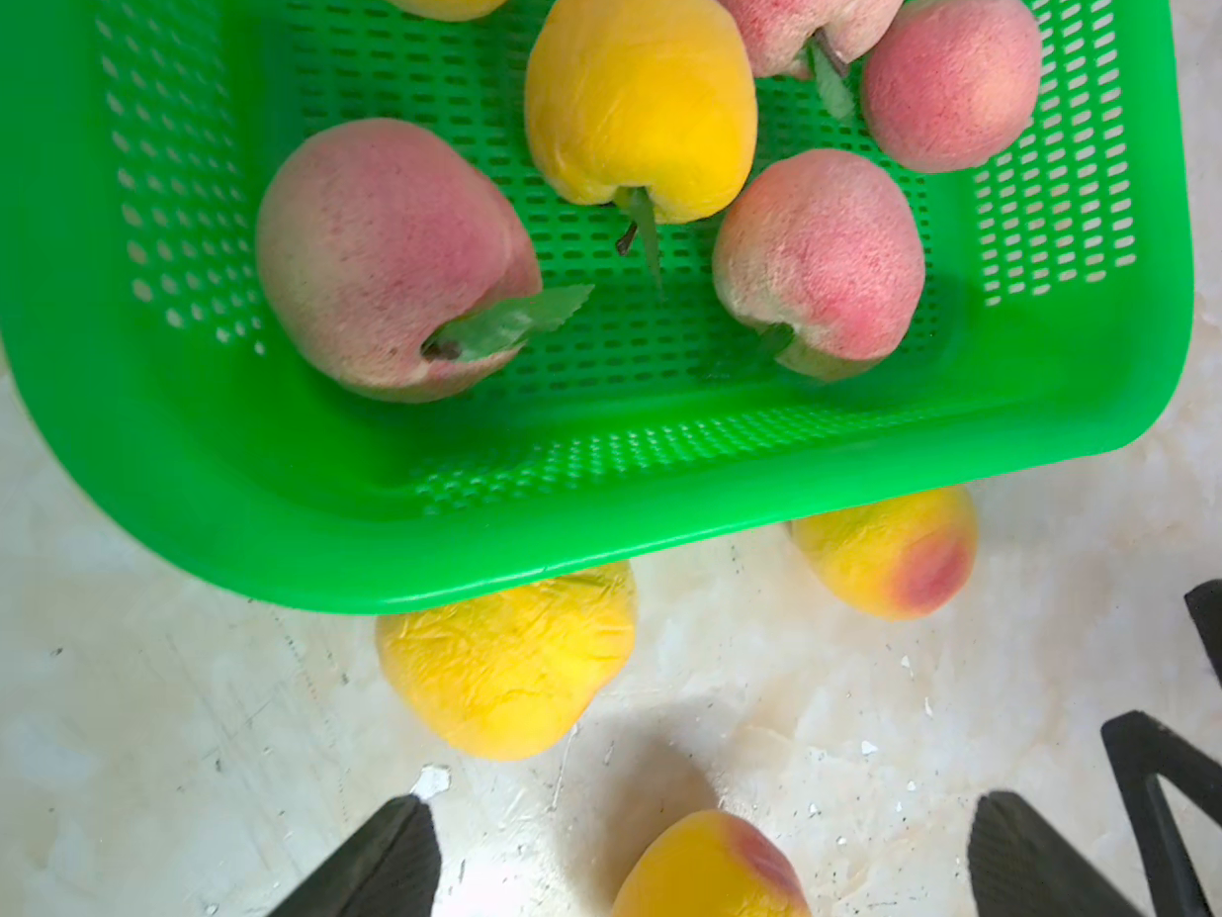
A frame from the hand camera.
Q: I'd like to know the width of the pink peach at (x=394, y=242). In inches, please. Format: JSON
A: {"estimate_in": 2.5}
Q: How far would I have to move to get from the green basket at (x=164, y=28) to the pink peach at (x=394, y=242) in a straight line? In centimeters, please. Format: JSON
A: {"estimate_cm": 7.3}
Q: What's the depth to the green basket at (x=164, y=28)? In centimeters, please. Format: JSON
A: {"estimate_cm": 16.1}
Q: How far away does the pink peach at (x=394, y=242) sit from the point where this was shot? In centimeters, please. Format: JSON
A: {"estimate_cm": 16.3}
